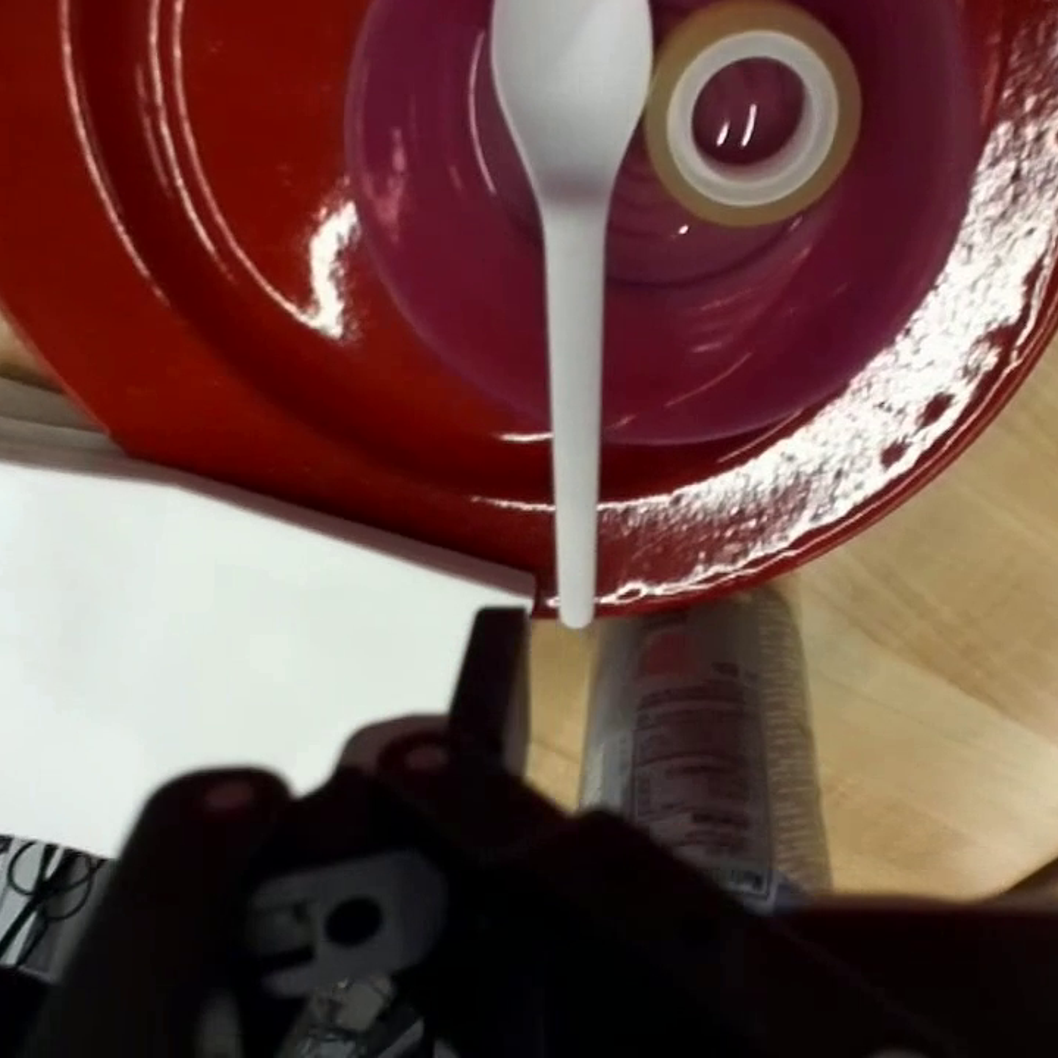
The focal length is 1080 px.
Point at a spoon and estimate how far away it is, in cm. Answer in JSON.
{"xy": [570, 46], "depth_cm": 21.9}
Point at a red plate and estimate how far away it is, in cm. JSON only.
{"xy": [159, 232], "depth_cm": 25.6}
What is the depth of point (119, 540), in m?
0.28
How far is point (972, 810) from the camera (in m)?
0.38
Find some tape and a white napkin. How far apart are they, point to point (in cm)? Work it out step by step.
Tape: pixel (747, 196), depth ≈ 23.6 cm
White napkin: pixel (165, 626), depth ≈ 29.9 cm
Difference across the image ≈ 18.4 cm
Depth difference = 29.9 − 23.6 = 6.3 cm
Distance = √(difference across the image² + depth difference²) = √(18.4² + 6.3²) = 19.4 cm
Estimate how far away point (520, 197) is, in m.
0.25
